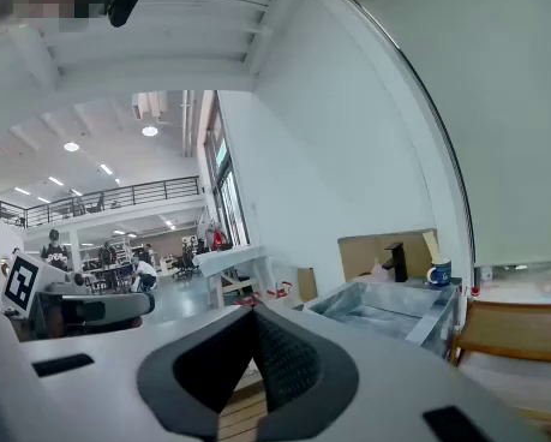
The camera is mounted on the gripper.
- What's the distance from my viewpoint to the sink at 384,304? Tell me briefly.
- The camera is separated from the sink at 384,304 by 746 mm.
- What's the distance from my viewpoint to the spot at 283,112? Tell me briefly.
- The camera is separated from the spot at 283,112 by 1449 mm.
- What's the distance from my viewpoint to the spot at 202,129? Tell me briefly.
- The camera is separated from the spot at 202,129 by 4692 mm.
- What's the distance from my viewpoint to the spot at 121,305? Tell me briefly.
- The camera is separated from the spot at 121,305 by 139 mm.
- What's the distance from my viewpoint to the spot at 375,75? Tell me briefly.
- The camera is separated from the spot at 375,75 by 711 mm.
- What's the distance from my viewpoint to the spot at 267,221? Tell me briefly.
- The camera is separated from the spot at 267,221 by 2158 mm.
